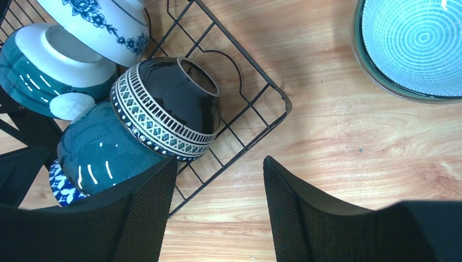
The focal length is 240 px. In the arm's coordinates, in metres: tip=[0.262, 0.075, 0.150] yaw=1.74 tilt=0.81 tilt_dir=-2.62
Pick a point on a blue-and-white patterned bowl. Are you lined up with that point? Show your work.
Blue-and-white patterned bowl: at (411, 29)
Where the gripper would land if lowered straight down: (255, 138)
Offset right in the picture ~ 0.129 m
Offset up in the picture ~ 0.097 m
Picture right, in the arm's axes = (cos(yaw), sin(yaw)) = (cos(1.74), sin(1.74)) = (-0.168, 0.986)
Picture up, in the arm's axes = (-sin(yaw), cos(yaw)) = (-0.986, -0.168)
Move = offset right * picture right + offset up * picture up = 0.129 * (-0.168, 0.986) + 0.097 * (-0.986, -0.168) = (-0.117, 0.111) m
Target = tip + move = (0.262, 0.075) + (-0.117, 0.111) = (0.145, 0.186) m
Length of the move = sqrt((-0.117)**2 + 0.111**2) = 0.161 m
Lined up (within 0.02 m)? 0.161 >= 0.02, so no
